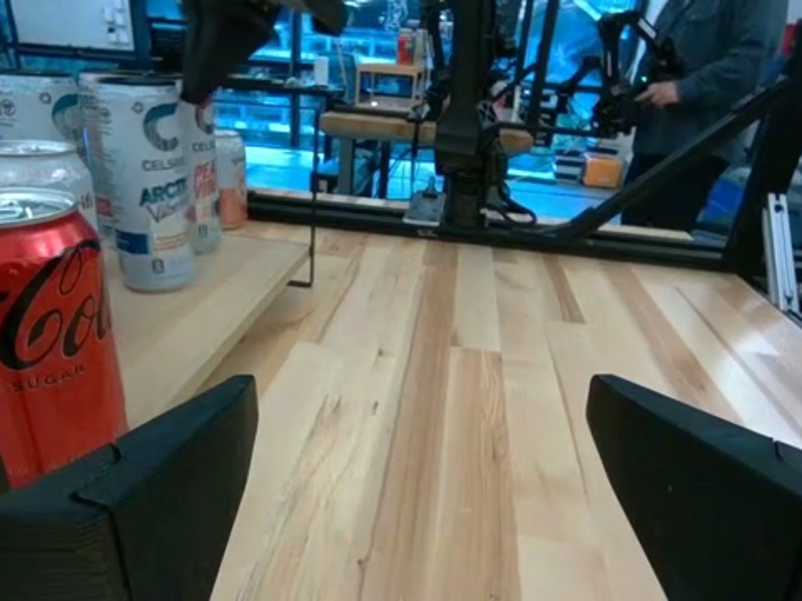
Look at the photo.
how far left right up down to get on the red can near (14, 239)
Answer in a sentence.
Correction is 14.1 cm left and 1.1 cm up.

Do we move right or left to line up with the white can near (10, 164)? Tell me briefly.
left

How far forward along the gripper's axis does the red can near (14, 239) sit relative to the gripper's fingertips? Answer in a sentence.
It's 9.4 cm.

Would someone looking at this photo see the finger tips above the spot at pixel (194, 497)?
Yes.

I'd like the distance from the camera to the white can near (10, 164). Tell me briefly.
Roughly 29.0 cm from the viewpoint.

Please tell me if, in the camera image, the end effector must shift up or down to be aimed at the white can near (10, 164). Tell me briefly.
Up from the camera's view.

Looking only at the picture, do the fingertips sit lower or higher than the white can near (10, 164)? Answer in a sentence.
In the picture, the fingertips appear lower than the white can near (10, 164).

